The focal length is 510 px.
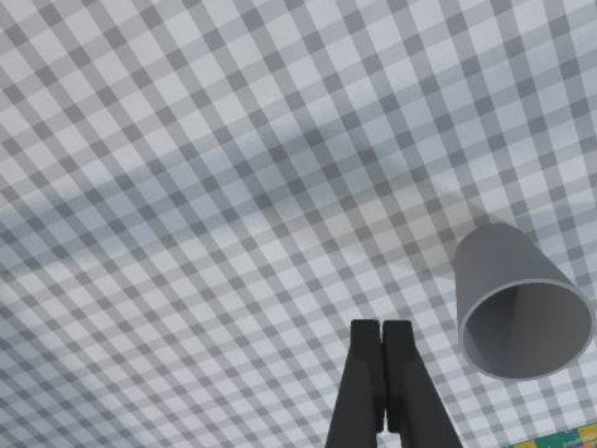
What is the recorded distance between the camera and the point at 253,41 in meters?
0.345

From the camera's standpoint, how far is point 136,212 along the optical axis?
0.419 metres

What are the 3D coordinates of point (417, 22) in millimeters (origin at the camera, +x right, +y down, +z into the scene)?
(77, -131, 329)

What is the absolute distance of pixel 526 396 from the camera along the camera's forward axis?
1.590 feet

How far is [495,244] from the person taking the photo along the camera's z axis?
364mm

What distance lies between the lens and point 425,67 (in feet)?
1.124

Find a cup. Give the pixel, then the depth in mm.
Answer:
[516,314], 392 mm

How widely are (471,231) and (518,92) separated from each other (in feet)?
0.369

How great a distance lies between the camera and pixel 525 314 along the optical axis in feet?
1.271

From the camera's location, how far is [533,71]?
0.337 meters

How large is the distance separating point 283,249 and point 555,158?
0.220m

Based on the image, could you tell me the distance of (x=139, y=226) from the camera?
16.76 inches

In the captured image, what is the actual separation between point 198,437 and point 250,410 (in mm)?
72

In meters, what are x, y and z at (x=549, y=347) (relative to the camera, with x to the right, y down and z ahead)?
(0.180, 0.089, 0.357)
